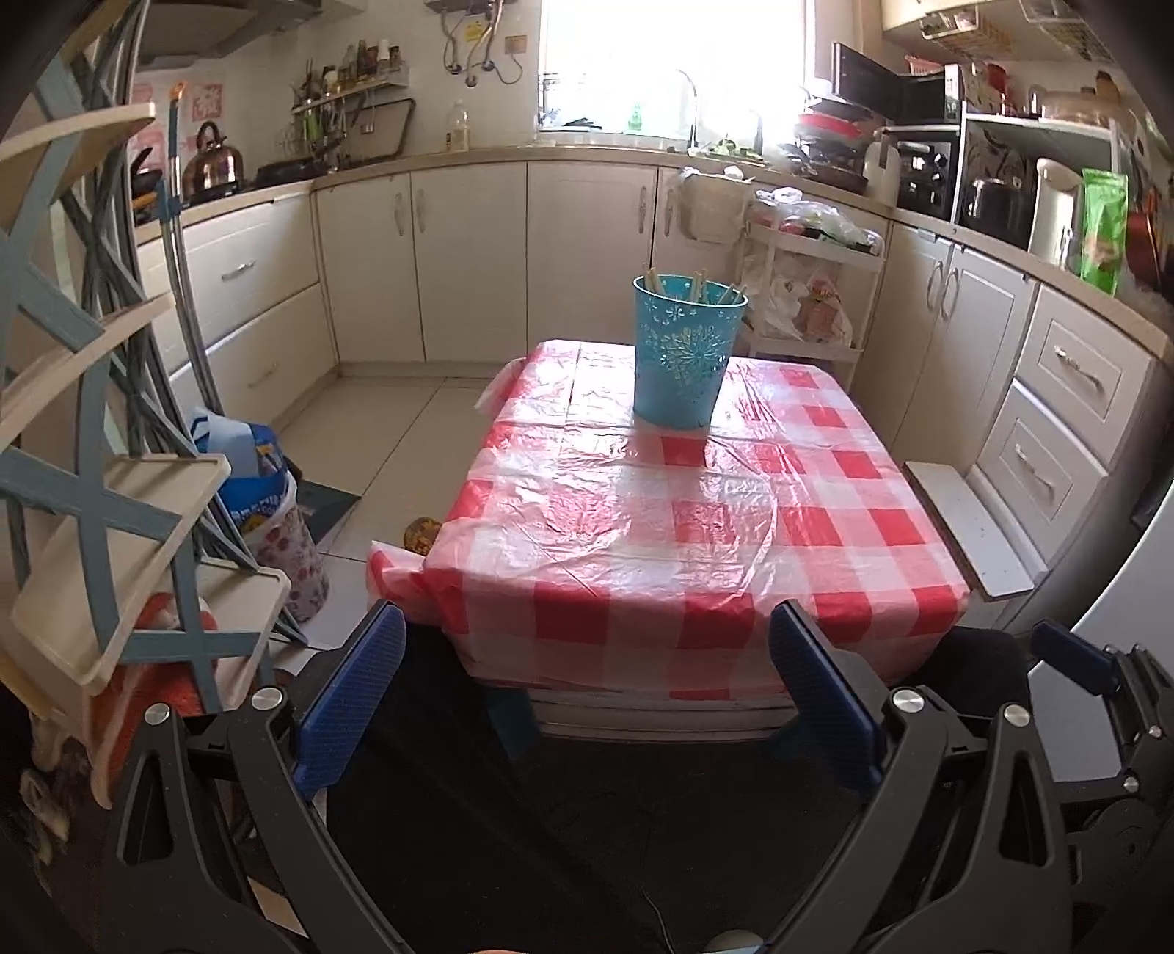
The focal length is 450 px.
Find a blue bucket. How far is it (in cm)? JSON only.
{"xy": [682, 343], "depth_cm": 45.6}
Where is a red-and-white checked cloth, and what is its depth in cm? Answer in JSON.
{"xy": [605, 551], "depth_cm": 36.3}
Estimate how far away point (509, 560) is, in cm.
34.7
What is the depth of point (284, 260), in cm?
107.2
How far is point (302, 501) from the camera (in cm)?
98.9
